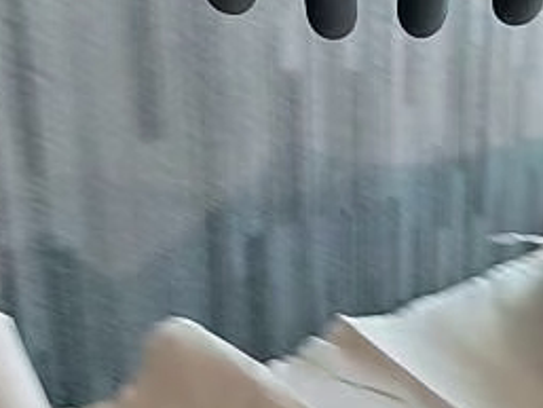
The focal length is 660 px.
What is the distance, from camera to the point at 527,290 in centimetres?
51.2

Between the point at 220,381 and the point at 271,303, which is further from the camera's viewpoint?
the point at 271,303

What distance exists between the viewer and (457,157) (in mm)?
984

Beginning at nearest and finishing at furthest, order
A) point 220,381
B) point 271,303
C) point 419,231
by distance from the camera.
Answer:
point 220,381, point 271,303, point 419,231

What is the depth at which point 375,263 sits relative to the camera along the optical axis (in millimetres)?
949

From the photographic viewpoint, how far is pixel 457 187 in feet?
3.27

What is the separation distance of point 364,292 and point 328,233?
0.11 metres

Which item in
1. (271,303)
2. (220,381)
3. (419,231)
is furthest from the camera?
(419,231)

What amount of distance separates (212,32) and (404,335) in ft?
1.44

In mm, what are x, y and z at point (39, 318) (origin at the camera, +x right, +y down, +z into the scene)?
(-228, 114, 756)

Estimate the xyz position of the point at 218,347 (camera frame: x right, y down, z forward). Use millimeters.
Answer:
(-30, 88, 432)

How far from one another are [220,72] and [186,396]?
1.487ft

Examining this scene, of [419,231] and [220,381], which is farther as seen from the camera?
[419,231]

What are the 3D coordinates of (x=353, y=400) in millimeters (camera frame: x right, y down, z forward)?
(55, 129, 441)

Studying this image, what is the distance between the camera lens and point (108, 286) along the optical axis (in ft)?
2.56

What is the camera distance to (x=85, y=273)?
0.77m

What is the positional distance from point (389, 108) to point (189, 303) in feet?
1.20

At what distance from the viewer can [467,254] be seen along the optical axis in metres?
1.03

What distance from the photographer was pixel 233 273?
0.85 meters

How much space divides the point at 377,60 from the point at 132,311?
0.43m

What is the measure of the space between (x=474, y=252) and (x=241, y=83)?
487 millimetres

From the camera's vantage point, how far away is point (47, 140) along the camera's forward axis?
2.372ft
